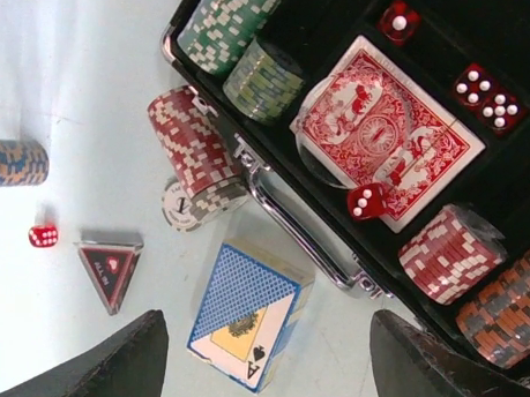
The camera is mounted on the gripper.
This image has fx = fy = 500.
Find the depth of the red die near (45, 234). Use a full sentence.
Looking through the camera, the red die near (45, 234) is about 43.4 cm away.
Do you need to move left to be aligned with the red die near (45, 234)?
yes
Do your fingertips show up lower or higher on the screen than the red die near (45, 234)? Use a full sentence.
In the photo, the fingertips appear lower than the red die near (45, 234).
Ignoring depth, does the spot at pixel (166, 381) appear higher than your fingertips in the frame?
No.
